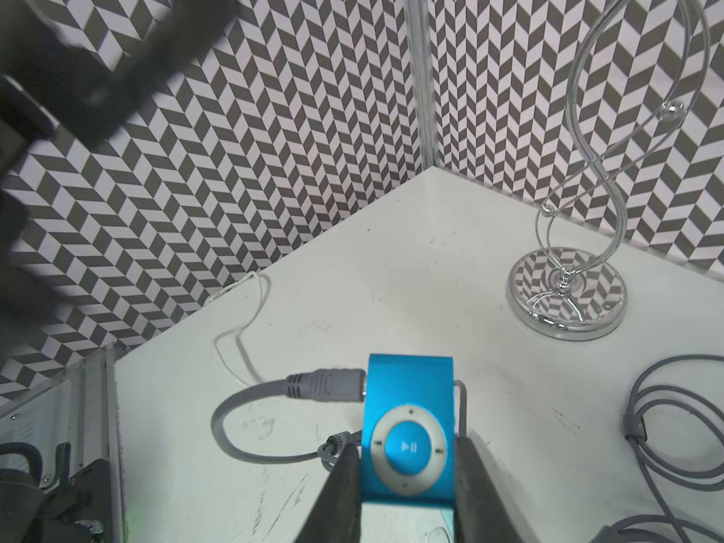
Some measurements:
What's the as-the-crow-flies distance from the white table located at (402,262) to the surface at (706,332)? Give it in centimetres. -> roughly 39.1 centimetres
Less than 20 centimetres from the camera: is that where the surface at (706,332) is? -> nope
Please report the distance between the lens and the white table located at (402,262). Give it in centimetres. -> roughly 51.4 centimetres
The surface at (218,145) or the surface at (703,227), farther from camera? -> the surface at (218,145)
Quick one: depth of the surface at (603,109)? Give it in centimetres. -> roughly 38.0 centimetres
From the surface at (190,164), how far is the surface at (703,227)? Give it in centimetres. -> roughly 71.7 centimetres
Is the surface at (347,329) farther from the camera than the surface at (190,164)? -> nope
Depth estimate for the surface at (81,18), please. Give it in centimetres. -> roughly 38.8 centimetres
